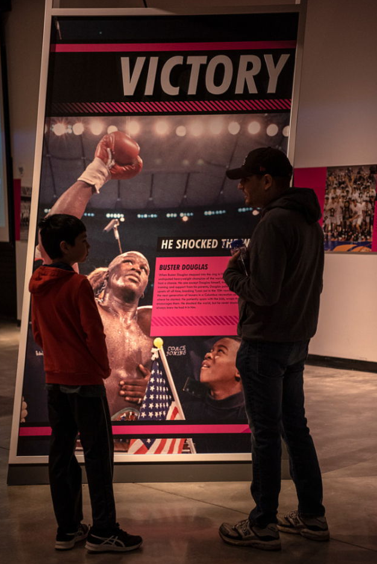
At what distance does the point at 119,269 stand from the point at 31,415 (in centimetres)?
88

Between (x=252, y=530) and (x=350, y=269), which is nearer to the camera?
(x=252, y=530)

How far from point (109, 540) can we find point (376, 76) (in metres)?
5.33

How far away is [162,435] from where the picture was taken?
139 inches

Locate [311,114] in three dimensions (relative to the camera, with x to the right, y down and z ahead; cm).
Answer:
(128, -174, 703)

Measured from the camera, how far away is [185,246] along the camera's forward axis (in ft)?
11.6

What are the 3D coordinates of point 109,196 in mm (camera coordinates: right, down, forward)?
(-409, -440, 3489)

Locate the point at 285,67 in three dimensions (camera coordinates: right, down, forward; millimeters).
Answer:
(491, -1086, 3415)

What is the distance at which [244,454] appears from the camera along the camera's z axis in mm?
3546

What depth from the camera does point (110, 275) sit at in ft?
11.5

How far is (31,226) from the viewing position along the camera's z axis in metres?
3.42

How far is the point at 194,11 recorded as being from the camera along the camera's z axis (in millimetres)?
3412

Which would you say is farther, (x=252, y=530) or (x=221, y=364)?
(x=221, y=364)

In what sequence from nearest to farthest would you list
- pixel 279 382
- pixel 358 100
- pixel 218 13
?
pixel 279 382, pixel 218 13, pixel 358 100

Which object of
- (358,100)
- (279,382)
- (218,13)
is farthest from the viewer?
(358,100)

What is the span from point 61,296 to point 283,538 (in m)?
1.39

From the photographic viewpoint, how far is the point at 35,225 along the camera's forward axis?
343cm

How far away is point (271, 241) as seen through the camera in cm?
252

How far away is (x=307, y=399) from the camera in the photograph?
5557mm

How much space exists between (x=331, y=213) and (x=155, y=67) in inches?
154

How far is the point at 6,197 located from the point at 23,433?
691cm

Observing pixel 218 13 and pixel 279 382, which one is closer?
pixel 279 382

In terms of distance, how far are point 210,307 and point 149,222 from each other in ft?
1.80
